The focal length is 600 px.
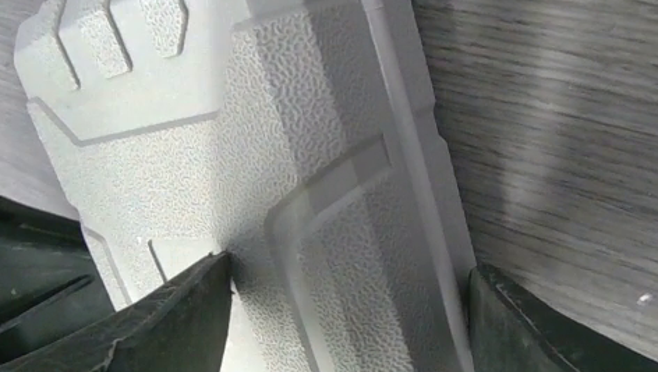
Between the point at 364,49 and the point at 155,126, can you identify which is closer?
the point at 364,49

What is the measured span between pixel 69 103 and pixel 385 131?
94 millimetres

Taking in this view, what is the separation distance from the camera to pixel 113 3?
0.468ft

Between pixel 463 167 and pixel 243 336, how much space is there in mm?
73

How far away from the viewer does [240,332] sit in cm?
16.0

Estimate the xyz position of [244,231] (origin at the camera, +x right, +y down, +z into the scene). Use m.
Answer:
(-0.019, 0.011, 0.142)

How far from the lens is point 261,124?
126 mm

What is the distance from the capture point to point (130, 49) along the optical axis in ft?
0.47

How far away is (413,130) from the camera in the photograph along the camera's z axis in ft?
0.43

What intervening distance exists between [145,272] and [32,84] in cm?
6.4

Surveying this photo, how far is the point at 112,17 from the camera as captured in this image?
0.14 m

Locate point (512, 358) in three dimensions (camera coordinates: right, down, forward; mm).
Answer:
(32, 31, 104)

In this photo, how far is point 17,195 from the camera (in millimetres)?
338

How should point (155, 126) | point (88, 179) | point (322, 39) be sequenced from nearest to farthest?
1. point (322, 39)
2. point (155, 126)
3. point (88, 179)

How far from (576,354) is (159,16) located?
0.11m

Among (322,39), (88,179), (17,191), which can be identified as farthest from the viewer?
(17,191)

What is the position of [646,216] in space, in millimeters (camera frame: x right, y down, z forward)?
(70, 7, 130)

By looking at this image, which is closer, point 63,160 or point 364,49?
point 364,49

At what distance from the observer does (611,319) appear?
14.4 cm

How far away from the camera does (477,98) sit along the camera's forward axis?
0.14 meters

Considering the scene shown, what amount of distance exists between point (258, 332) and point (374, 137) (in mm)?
60

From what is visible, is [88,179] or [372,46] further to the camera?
[88,179]

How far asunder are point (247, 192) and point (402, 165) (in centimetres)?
3.5
